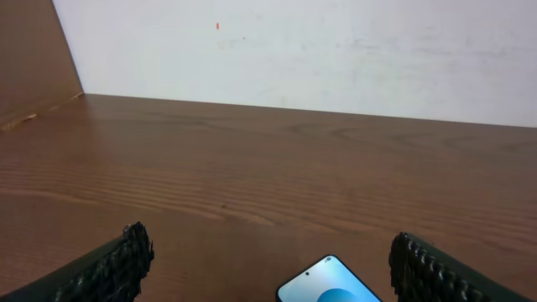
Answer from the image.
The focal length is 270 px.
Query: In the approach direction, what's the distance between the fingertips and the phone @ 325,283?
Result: About 0.100 m.
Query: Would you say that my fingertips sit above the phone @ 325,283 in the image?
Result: Yes.
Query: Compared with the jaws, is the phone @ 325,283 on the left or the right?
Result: Confirmed: right.
